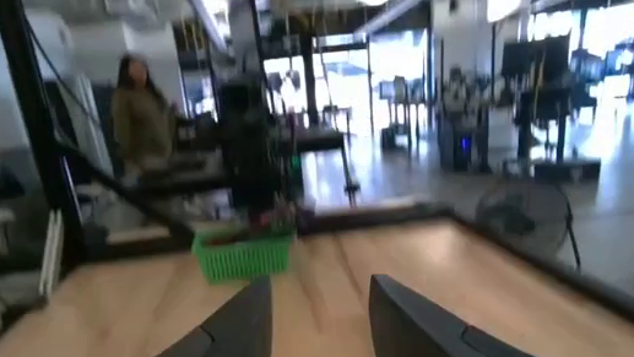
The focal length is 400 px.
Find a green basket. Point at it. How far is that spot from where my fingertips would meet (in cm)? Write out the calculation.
Where the fingertips would meet: at (324, 290), depth ~ 10.9 cm
Green basket: at (247, 259), depth ~ 58.0 cm
Forward = object depth - fingertip depth = 58.0 - 10.9 = 47.1 cm
Right of the fingertips ~ -6.6 cm
Down from the fingertips ~ 3.5 cm
Distance = sqrt(forward**2 + right**2 + down**2) = sqrt(47.1**2 + (-6.6)**2 + 3.5**2) = 47.7 cm
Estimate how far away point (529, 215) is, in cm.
224.0
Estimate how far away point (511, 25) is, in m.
4.383
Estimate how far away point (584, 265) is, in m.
2.330
